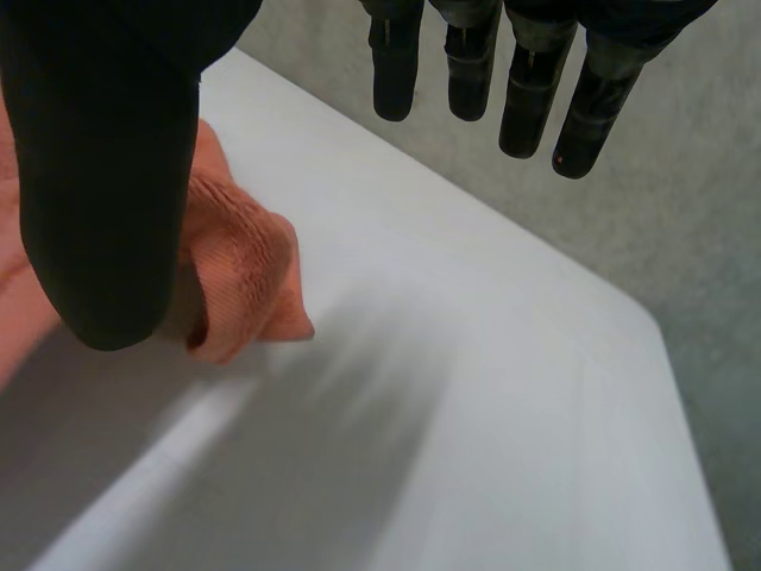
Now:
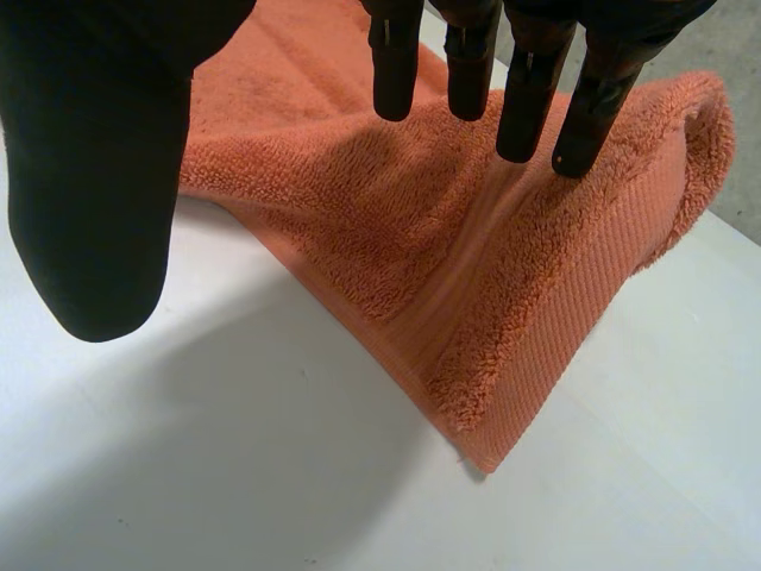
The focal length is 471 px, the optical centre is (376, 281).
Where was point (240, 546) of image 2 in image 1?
out of view
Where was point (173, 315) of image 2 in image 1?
out of view
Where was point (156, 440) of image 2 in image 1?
out of view
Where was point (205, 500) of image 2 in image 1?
out of view
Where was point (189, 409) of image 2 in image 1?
out of view
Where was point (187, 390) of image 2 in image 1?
out of view
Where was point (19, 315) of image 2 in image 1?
out of view
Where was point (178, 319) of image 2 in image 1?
out of view
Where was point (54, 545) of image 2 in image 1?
out of view
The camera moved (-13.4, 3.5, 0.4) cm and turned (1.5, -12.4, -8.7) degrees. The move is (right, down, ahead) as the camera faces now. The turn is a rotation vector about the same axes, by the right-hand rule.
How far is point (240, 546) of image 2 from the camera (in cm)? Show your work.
Match in image 1: out of view, so can't triangulate
Depth ~ 12.7 cm
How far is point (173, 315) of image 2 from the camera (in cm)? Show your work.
Match in image 1: out of view, so can't triangulate
Depth ~ 16.0 cm
